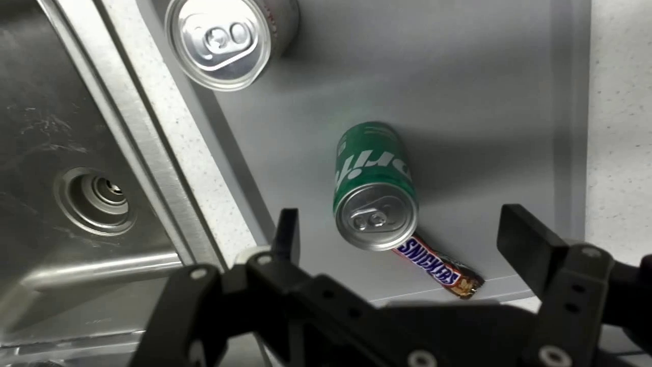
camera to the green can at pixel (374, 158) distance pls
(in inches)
Maybe 9.8 in.
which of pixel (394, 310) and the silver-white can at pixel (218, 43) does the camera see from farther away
It's the silver-white can at pixel (218, 43).
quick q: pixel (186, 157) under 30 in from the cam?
Yes.
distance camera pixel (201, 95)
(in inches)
Roughly 12.2 in from the viewpoint.
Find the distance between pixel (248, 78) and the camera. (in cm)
Approximately 19.6 cm.
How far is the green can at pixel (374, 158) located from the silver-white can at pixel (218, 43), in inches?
About 4.7 in, straight-line.
